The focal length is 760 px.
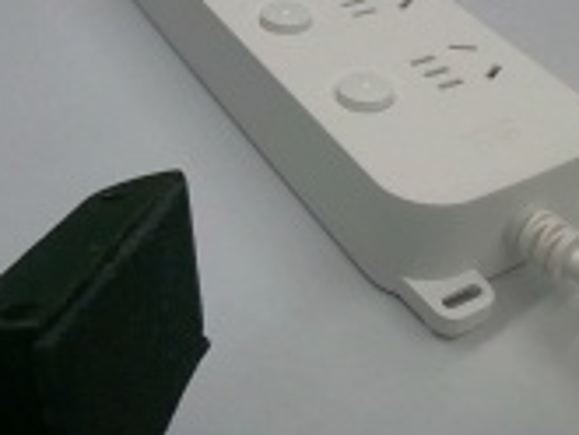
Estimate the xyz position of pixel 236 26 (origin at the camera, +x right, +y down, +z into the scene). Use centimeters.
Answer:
(-1.3, -5.3, 22.0)

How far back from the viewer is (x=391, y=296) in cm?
18.8

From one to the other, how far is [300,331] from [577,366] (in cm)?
6.6

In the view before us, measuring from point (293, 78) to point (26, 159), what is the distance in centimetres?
8.2

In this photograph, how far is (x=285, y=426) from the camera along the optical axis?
0.534ft

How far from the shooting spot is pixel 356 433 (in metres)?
0.16

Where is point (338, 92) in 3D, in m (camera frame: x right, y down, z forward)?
(0.013, -0.031, 0.193)

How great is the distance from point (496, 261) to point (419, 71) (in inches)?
2.20

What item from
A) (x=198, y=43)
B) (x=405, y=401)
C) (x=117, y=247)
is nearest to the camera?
(x=117, y=247)

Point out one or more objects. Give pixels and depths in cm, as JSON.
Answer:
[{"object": "strip", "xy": [352, 61], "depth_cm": 20.7}]

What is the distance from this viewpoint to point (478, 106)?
0.19 metres

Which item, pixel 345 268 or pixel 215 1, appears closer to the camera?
pixel 345 268

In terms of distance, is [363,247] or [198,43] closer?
[363,247]

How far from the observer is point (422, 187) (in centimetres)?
16.9

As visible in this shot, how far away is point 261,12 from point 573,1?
0.15 metres

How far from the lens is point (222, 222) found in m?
0.21

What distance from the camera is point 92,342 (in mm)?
81

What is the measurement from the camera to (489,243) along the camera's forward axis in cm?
17.8
